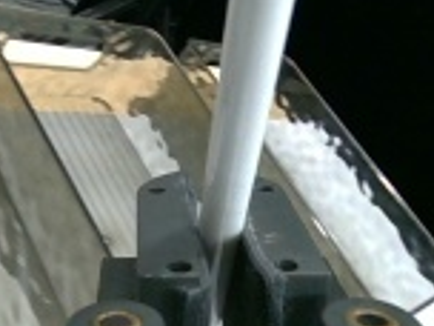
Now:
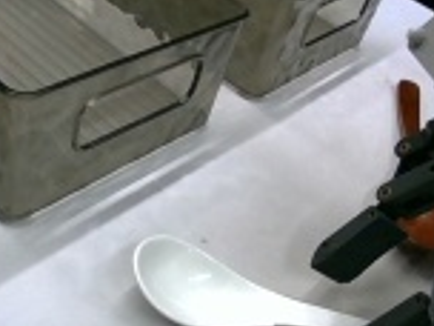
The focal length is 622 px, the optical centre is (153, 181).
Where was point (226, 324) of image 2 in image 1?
out of view
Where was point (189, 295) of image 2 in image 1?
out of view
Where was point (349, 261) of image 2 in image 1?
out of view
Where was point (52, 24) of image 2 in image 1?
hidden
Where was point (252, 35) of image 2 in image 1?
out of view
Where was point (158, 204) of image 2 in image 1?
out of view
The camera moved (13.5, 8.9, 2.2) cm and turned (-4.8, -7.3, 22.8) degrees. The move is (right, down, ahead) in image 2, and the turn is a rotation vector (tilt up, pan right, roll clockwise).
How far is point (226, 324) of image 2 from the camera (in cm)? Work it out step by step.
Match in image 1: out of view, so can't triangulate
Depth by eye ≈ 26.8 cm
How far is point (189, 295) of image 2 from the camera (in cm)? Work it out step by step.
Match in image 1: out of view, so can't triangulate
Depth by eye ≈ 27.4 cm
